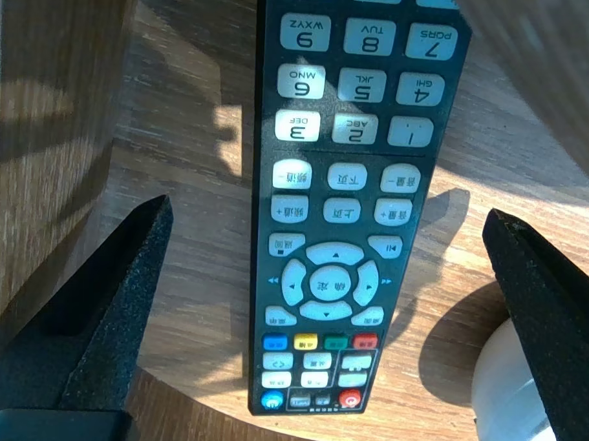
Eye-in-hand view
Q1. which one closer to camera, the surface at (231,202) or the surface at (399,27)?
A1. The surface at (399,27)

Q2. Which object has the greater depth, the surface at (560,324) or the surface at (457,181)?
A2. The surface at (457,181)

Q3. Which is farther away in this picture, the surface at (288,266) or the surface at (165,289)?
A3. The surface at (165,289)

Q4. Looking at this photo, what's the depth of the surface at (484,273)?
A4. 0.156 metres

